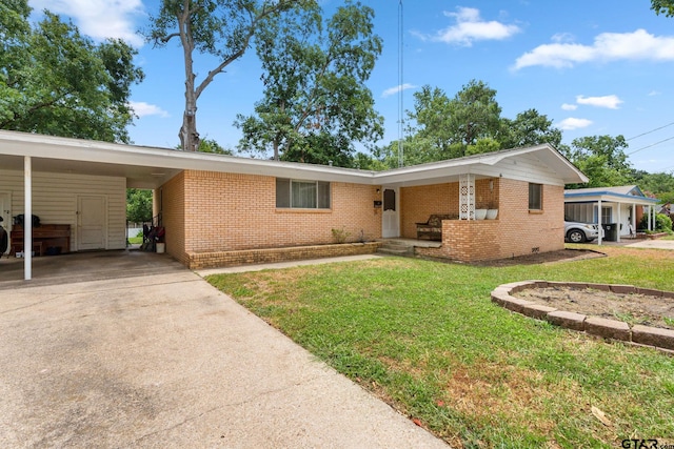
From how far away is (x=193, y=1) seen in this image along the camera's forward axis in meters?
18.2

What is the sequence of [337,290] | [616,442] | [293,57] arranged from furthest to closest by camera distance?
[293,57] > [337,290] > [616,442]

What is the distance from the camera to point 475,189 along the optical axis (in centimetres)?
1000

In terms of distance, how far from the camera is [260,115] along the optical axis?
785 inches

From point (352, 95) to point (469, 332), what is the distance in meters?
20.4

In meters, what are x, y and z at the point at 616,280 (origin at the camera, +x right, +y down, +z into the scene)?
(5.56, 1.11, 6.15)

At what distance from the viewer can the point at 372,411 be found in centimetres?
212

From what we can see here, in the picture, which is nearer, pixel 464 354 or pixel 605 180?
pixel 464 354

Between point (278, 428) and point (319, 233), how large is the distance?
8.91 metres

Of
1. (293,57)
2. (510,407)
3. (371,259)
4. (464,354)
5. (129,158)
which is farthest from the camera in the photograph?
(293,57)

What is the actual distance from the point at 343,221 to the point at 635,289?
26.2 feet

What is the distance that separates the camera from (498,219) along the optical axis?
9.57m

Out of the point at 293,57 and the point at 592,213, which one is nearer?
the point at 592,213

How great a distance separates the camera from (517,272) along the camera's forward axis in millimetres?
7105

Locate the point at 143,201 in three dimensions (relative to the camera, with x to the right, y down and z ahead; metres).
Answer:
(-14.37, -1.72, 23.02)

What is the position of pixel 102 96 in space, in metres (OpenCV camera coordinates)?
(-11.62, -6.37, 15.35)

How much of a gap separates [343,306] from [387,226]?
28.4ft

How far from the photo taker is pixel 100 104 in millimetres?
15266

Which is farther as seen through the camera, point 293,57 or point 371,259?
point 293,57

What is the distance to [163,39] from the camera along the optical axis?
61.7ft

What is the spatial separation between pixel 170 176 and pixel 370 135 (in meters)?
14.8

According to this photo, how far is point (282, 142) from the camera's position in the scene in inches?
820

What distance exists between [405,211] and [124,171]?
413 inches
